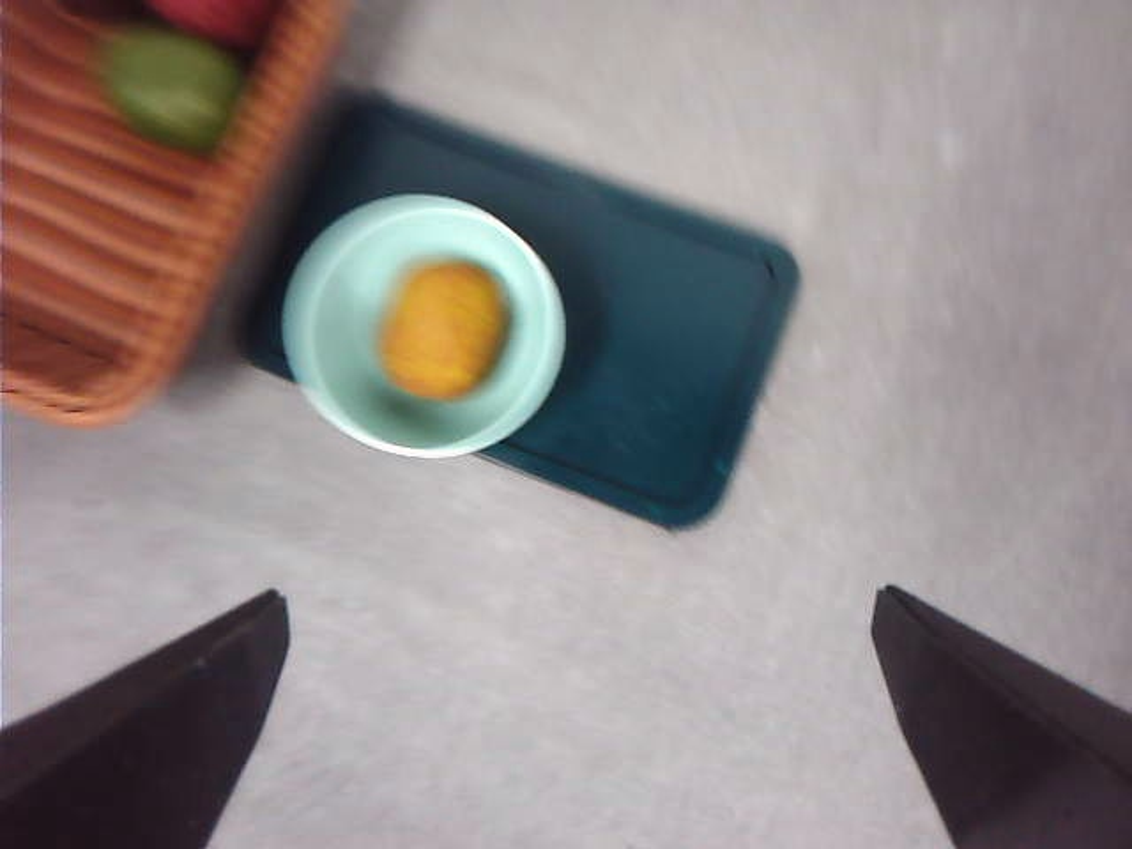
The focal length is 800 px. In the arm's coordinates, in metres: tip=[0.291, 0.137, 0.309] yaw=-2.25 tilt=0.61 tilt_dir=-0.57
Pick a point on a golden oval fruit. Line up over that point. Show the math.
Golden oval fruit: pixel (174, 91)
Where the gripper would land: (620, 611)
Gap right in the image ≈ -0.211 m
Gap up in the image ≈ 0.239 m
Image right, in the arm's axes = (cos(yaw), sin(yaw)) = (cos(-2.25), sin(-2.25)) = (-0.628, -0.778)
Image up, in the arm's axes = (-sin(yaw), cos(yaw)) = (0.778, -0.628)
Move = gap right × image right + gap up × image up = -0.211 × (-0.628, -0.778) + 0.239 × (0.778, -0.628) = (0.318, 0.014) m
Target = tip + move = (0.291, 0.137) + (0.318, 0.014) = (0.609, 0.151) m
Length of the move = √(0.318² + 0.014²) = 0.318 m
Lined up already (within 0.02 m)? 0.318 ≥ 0.02, so no
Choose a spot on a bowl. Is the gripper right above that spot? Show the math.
Bowl: pixel (338, 338)
Where the gripper would land: (620, 611)
Gap right in the image ≈ -0.134 m
Gap up in the image ≈ 0.126 m
Image right, in the arm's axes = (cos(yaw), sin(yaw)) = (cos(-2.25), sin(-2.25)) = (-0.628, -0.778)
Image up, in the arm's axes = (-sin(yaw), cos(yaw)) = (0.778, -0.628)
Move = gap right × image right + gap up × image up = -0.134 × (-0.628, -0.778) + 0.126 × (0.778, -0.628) = (0.182, 0.025) m
Target = tip + move = (0.291, 0.137) + (0.182, 0.025) = (0.473, 0.162) m
Length of the move = √(0.182² + 0.025²) = 0.184 m
Lined up (within 0.02 m)? 0.184 ≥ 0.02, so no
